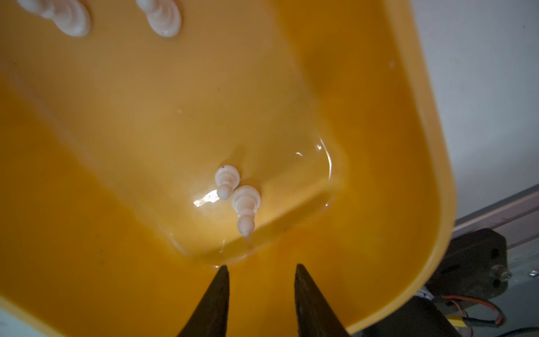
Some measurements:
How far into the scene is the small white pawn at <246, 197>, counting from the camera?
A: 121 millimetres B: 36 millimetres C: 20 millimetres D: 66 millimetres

A: 121 millimetres

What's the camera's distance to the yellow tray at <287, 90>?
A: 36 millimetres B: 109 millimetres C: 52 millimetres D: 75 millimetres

B: 109 millimetres

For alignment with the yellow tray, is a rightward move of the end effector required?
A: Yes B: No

A: Yes

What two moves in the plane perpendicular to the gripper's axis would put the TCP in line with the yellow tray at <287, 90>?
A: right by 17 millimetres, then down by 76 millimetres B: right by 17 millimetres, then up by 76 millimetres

B: right by 17 millimetres, then up by 76 millimetres

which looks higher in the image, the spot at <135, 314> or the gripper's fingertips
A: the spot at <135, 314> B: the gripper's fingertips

B: the gripper's fingertips

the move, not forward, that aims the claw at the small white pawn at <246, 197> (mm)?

left by 8 millimetres, then up by 17 millimetres

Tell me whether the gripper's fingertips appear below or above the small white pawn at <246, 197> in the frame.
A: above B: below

B: below

